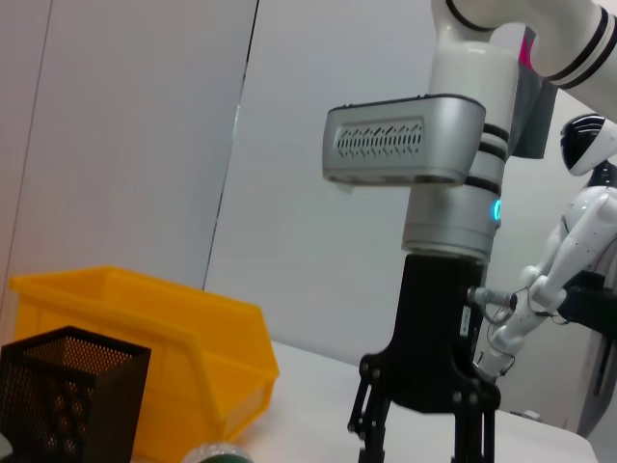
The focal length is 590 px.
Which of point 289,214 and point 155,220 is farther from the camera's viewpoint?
point 289,214

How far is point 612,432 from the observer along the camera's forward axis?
195.5cm

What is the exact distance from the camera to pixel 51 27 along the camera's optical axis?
0.56m

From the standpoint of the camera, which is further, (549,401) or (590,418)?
(549,401)

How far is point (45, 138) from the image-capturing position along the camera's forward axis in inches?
22.98

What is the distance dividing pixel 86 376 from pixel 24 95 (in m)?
0.30

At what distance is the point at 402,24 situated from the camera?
2.851 feet

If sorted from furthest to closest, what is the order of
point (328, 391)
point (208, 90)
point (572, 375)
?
point (572, 375) > point (208, 90) > point (328, 391)

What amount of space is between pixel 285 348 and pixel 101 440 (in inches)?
20.23

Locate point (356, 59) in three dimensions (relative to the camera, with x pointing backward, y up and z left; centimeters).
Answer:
(-88.8, 26.3, -8.2)

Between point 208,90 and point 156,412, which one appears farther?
point 208,90

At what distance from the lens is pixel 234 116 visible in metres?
0.94

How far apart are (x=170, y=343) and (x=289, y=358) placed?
0.40 meters

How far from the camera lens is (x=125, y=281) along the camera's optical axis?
2.059 feet

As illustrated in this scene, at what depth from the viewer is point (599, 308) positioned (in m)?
1.83

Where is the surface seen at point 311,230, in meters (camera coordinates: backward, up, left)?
(-0.914, 0.006, -0.015)

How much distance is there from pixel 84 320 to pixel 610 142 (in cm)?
188.9

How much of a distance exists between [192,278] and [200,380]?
0.48 m

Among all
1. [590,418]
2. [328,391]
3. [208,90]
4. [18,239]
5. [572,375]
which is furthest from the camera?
[572,375]

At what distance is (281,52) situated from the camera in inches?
36.19

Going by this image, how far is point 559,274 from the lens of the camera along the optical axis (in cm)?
186.3

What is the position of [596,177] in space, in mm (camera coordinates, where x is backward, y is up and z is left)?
(-2042, 196, -1013)

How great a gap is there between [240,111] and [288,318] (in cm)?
34.0
